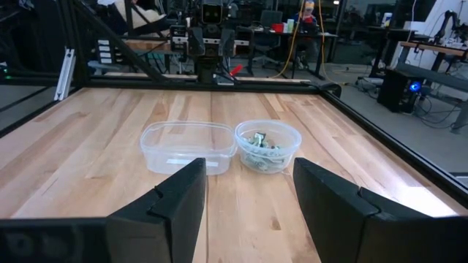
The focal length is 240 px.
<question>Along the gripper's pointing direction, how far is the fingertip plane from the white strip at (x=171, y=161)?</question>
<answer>223mm</answer>
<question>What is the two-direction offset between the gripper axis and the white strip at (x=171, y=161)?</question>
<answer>left 102mm, then down 112mm</answer>
